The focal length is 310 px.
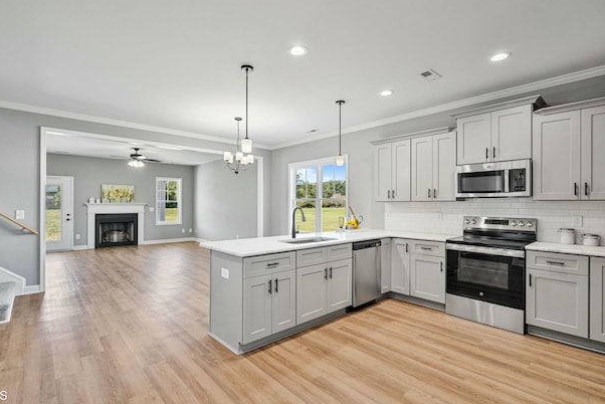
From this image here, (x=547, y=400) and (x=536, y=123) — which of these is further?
(x=536, y=123)

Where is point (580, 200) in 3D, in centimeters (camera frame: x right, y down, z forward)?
(282, -2, 319)

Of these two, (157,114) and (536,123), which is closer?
(536,123)

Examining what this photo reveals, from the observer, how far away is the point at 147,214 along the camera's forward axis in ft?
32.4

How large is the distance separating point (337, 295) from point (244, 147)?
2.00 m

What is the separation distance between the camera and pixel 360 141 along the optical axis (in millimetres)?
5521

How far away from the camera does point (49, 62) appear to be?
3.07 metres

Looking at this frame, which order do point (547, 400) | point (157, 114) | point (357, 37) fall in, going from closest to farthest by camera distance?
point (547, 400) → point (357, 37) → point (157, 114)

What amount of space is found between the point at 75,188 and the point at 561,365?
10683mm

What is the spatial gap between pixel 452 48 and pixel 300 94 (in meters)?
1.82

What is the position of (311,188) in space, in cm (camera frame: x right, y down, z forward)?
(18, -29, 662)

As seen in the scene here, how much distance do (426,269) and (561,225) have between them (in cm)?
151

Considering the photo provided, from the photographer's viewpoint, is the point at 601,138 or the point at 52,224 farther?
the point at 52,224

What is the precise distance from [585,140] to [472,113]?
111 cm

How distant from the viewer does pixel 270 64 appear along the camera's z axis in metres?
3.15

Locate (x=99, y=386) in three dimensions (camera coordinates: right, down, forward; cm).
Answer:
(-148, 134, 222)

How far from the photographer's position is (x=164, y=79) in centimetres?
351

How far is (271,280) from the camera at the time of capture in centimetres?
289

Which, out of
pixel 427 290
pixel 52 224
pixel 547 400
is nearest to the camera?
pixel 547 400

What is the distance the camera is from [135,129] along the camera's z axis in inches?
213

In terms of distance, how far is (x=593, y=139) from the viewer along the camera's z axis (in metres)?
3.08

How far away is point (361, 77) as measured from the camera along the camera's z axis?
11.5ft

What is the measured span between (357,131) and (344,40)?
115 inches
